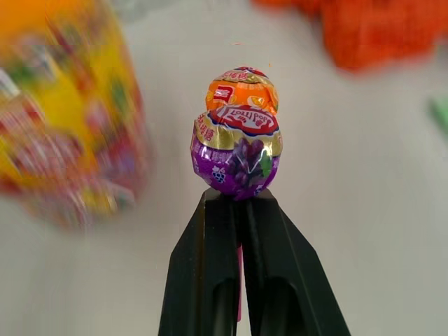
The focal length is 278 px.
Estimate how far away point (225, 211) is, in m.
0.074
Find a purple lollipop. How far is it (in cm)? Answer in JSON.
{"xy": [236, 150], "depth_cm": 7.5}
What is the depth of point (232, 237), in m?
0.066
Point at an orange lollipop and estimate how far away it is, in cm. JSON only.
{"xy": [242, 89], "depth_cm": 10.8}
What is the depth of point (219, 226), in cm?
6.9
